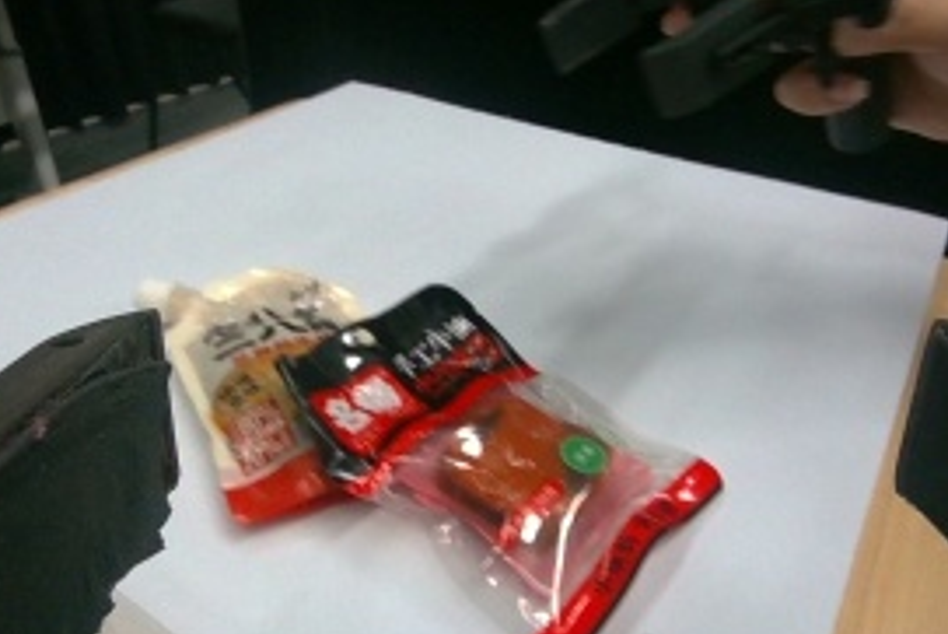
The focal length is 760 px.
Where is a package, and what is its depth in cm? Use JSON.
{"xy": [467, 439], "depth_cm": 28.1}
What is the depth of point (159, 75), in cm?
240.8
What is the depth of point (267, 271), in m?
0.398
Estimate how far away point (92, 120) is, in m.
2.294
